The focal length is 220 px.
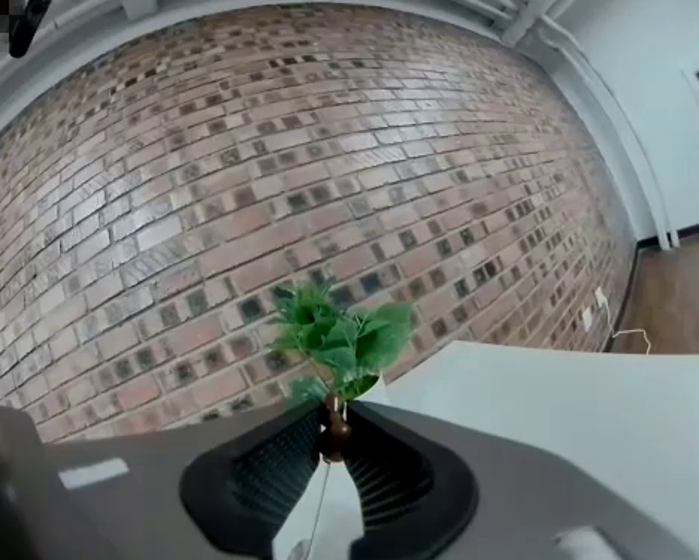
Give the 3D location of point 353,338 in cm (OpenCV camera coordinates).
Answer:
(0.6, 8.5, 31.9)

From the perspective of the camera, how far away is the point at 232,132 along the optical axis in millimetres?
484

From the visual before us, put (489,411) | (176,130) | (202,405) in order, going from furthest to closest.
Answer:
(176,130) → (202,405) → (489,411)

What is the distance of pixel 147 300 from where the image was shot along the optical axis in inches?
14.70

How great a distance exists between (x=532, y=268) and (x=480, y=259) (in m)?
0.282

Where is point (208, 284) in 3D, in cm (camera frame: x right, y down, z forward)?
(-29.3, 0.7, 41.9)

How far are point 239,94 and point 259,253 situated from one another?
0.499m

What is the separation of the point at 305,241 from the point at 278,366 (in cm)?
27.7

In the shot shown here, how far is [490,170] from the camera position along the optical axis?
713 millimetres

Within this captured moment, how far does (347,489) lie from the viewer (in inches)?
9.08

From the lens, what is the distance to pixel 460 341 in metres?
0.529

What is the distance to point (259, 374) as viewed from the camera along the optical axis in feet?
1.369

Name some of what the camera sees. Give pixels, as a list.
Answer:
- spoon [299, 559]

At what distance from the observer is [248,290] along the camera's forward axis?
440mm

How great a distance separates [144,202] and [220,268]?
0.266 meters

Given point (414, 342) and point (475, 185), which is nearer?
point (414, 342)

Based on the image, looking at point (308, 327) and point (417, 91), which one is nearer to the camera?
point (308, 327)

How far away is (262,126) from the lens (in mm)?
508
